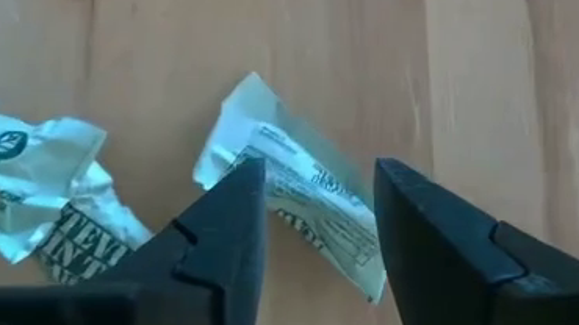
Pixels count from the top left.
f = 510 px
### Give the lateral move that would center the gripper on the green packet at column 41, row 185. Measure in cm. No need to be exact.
6 centimetres left.

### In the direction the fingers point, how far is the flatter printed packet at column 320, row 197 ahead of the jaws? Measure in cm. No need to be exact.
1 centimetre.

